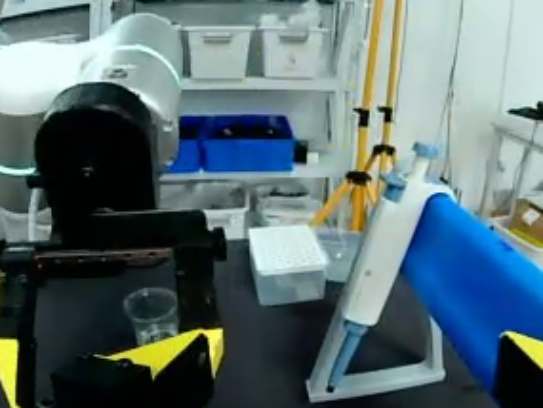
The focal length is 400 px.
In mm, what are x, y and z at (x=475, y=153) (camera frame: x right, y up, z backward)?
(1424, 361, -2560)

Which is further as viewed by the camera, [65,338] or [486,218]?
[486,218]

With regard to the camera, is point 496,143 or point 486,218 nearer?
point 496,143

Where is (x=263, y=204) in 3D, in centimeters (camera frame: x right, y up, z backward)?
(-4.1, -0.4, -210.8)

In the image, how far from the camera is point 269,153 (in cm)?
180.3

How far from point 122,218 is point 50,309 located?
0.455 m

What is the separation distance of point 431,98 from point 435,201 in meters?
2.383

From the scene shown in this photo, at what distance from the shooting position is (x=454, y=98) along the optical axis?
93.96 inches

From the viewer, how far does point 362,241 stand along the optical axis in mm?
290

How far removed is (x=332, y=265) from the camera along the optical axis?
0.593 metres

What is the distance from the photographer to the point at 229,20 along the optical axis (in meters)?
1.994

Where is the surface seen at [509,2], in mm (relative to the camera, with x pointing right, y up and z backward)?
(1565, 1406, -2151)

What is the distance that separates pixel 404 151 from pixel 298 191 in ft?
2.471

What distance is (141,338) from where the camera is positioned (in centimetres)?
44.1

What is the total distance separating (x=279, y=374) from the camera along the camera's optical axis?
0.456 meters

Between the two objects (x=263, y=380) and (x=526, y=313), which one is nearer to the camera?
(x=526, y=313)

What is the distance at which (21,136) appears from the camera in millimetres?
317

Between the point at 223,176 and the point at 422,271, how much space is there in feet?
5.341

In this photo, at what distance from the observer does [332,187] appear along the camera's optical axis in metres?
2.338

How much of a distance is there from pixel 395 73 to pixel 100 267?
6.846 ft

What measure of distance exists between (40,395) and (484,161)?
2898 millimetres

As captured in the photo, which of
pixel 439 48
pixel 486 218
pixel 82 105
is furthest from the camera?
pixel 486 218

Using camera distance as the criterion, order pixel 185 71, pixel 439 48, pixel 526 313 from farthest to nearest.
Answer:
pixel 439 48 > pixel 185 71 > pixel 526 313
